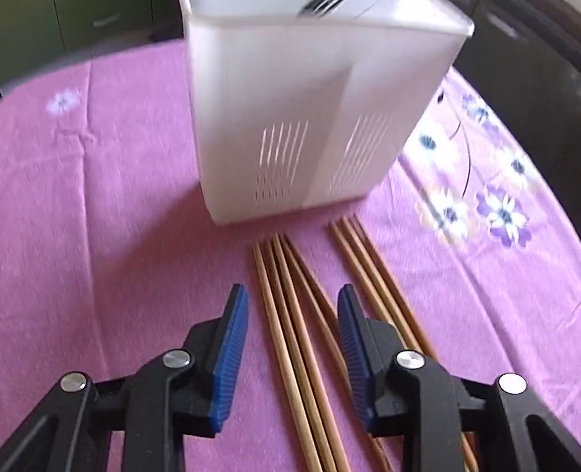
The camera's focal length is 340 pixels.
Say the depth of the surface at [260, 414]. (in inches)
7.4 in, roughly.
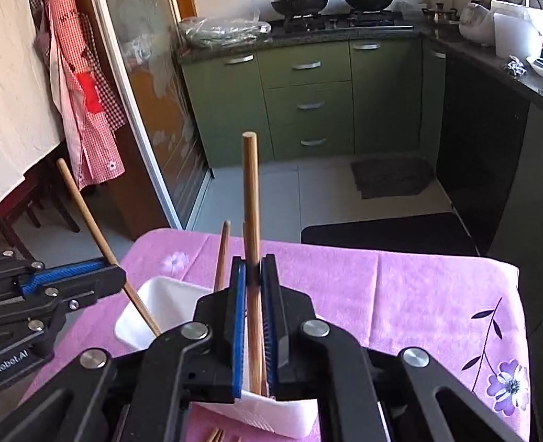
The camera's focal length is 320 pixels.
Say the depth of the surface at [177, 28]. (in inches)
59.8 in, roughly.
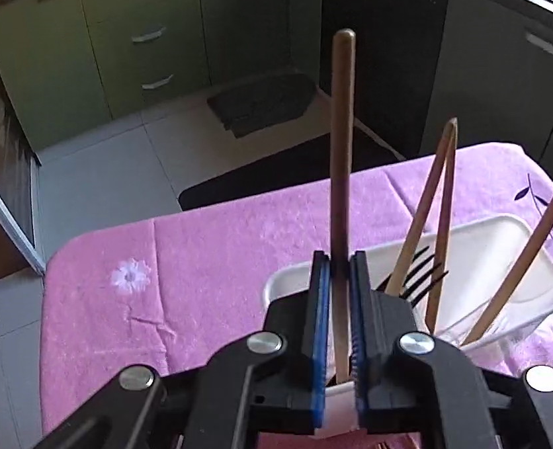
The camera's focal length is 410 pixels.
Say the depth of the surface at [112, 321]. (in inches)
13.9 in, roughly.
